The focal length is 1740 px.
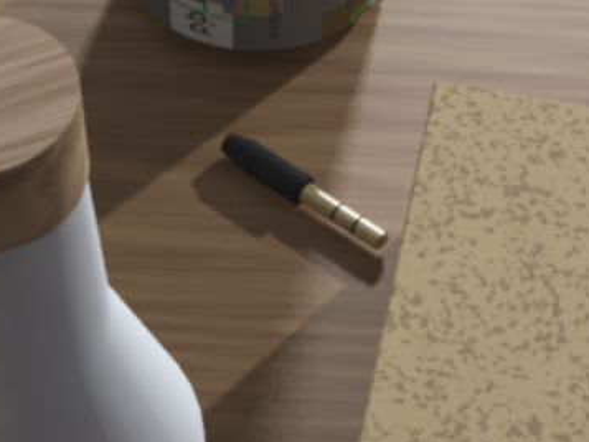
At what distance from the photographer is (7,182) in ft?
0.760

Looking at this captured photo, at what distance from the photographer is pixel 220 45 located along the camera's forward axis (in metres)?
0.555

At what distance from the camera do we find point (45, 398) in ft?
0.891

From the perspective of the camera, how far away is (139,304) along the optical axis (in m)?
0.500

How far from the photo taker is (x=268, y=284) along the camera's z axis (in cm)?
50.5

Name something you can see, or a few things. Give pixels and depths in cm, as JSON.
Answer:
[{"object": "plug", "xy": [299, 187], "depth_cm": 51.6}, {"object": "bottle", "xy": [30, 406], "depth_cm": 27.2}]

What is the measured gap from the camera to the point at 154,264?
509 millimetres

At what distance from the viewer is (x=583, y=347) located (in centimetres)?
41.9
